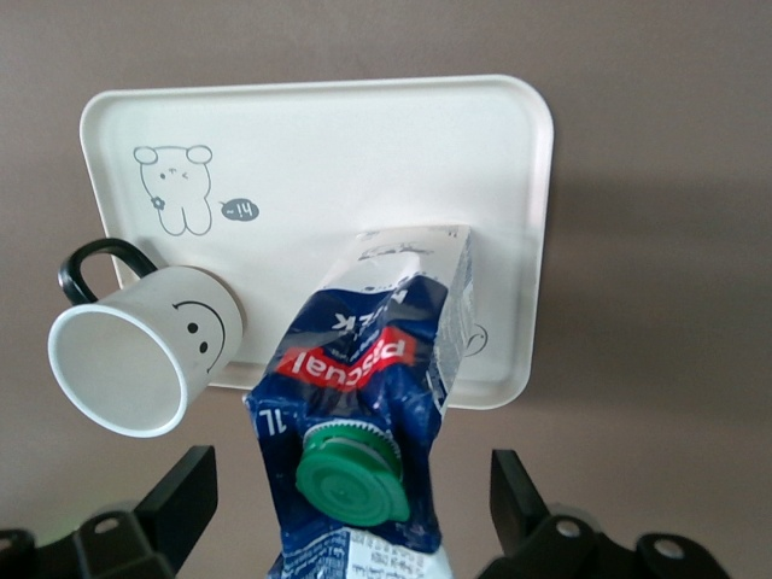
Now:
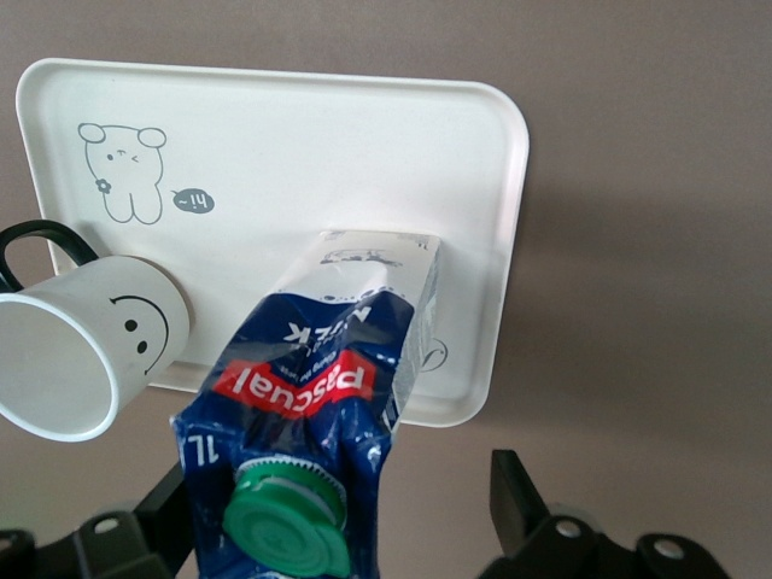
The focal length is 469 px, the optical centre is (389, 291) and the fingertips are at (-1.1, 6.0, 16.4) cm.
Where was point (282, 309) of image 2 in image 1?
[329, 303]
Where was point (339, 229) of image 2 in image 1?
[374, 230]
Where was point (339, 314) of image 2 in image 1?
[380, 301]
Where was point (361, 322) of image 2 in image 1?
[399, 304]
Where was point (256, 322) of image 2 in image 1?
[306, 316]
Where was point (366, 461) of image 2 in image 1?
[413, 417]
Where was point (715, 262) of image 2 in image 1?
[746, 231]
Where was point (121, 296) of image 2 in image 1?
[182, 301]
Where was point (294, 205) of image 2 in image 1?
[332, 207]
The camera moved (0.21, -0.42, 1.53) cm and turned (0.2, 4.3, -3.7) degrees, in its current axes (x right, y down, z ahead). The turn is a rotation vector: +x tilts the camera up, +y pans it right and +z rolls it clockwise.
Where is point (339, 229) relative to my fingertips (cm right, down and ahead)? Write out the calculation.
Match in image 1: (374, 230)
Lens distortion: small
With the camera's turn undone = (374, 230) rotated by (-0.2, -4.3, 3.7) degrees = (343, 229)
Shift in x = 343 - 339 = 4 px, too small to triangulate
Depth ≈ 29.2 cm
Right of the camera = (x - centre x) * depth / focal length = (339 - 389) * 29.2 / 469 = -3.1 cm
Down from the camera = (y - centre y) * depth / focal length = (229 - 291) * 29.2 / 469 = -3.9 cm
From the fingertips = (right, down, depth) - fingertips = (-3.1, -3.9, 29.2) - (-1.1, 6.0, 16.4) = (-2.0, -9.9, 12.8) cm
Between the fingers? no
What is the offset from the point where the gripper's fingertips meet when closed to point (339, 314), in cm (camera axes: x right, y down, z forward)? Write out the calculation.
Match in image 1: (380, 301)
Lens distortion: small
With the camera's turn undone = (380, 301) rotated by (-0.2, -4.3, 3.7) degrees = (344, 301)
Shift in y = 301 - 314 = -13 px
Pixels from centre = 301 - 291 = 10 px
Depth = (focal length * move down - pixels from centre * move ahead) / shift = (469 * (-0.42) - 10 * 1.53) / (-13) = (-196.98 - 15.3) / (-13) = -212.28 / (-13) = 16.3 cm
Right of the camera = (x - centre x) * depth / focal length = (339 - 389) * 16.3 / 469 = -1.7 cm
Down from the camera = (y - centre y) * depth / focal length = (314 - 291) * 16.3 / 469 = 0.8 cm
From the fingertips = (right, down, depth) - fingertips = (-1.7, 0.8, 16.3) - (-1.1, 6.0, 16.4) = (-0.6, -5.2, -0.1) cm
Between the fingers? no
